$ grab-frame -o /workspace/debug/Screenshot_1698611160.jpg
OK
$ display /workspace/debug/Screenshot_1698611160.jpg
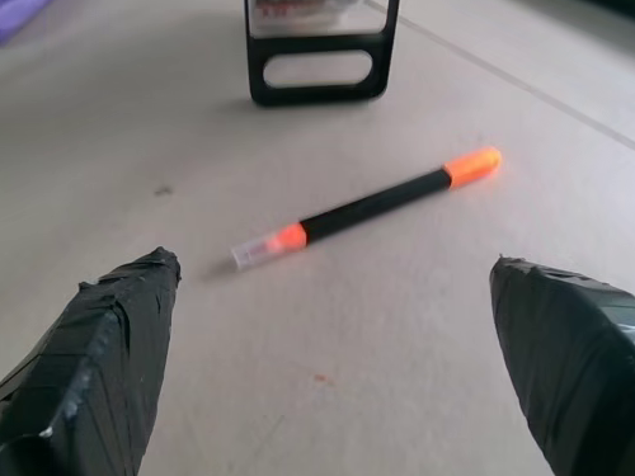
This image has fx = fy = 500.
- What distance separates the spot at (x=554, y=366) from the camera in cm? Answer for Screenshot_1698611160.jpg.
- 8.0 centimeters
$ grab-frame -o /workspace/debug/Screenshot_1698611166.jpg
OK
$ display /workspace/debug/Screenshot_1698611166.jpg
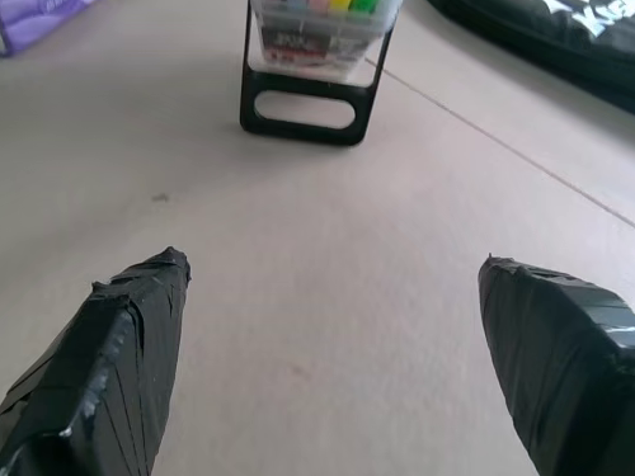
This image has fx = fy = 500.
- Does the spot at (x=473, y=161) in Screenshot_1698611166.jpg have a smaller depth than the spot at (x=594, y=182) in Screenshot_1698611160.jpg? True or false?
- False
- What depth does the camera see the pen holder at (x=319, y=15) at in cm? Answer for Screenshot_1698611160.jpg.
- 24.4 centimeters
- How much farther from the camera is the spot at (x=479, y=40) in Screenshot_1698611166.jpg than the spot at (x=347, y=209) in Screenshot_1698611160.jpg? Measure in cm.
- 17.9 centimeters
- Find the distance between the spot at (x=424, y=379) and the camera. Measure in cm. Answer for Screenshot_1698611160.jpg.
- 18.9 centimeters
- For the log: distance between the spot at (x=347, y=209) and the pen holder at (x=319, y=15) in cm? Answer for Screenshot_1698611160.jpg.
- 10.0 centimeters
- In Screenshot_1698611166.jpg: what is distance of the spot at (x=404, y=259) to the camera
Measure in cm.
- 24.8 centimeters
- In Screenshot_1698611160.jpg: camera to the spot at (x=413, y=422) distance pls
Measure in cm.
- 18.0 centimeters
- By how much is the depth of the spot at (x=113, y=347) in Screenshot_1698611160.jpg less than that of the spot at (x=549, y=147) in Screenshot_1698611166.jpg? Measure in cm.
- 25.9 centimeters
